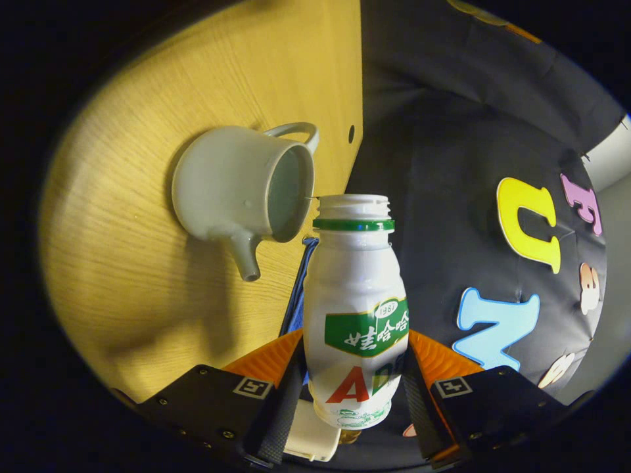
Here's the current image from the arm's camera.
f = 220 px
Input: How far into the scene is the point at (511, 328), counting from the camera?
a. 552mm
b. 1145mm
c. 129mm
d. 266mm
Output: d.
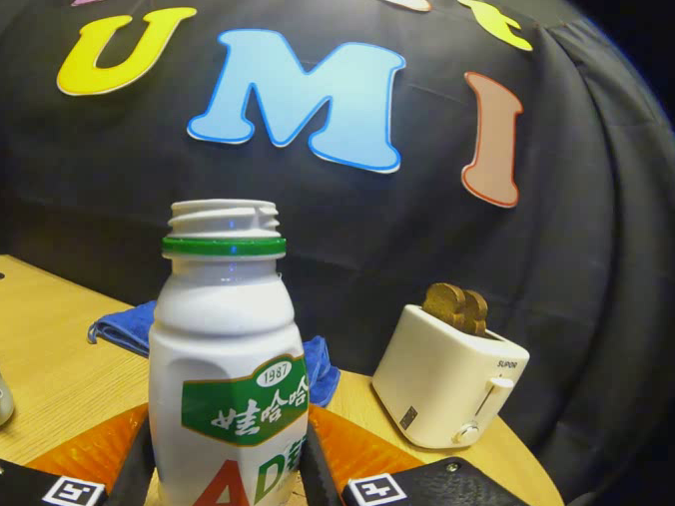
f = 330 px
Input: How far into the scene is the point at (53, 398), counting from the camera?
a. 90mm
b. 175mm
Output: b.
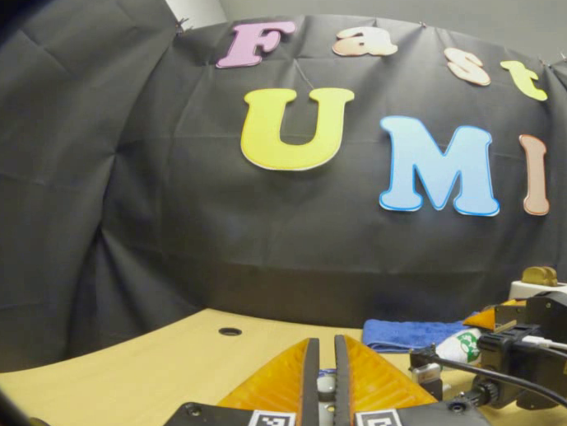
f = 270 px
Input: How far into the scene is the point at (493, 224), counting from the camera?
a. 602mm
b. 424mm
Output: a.
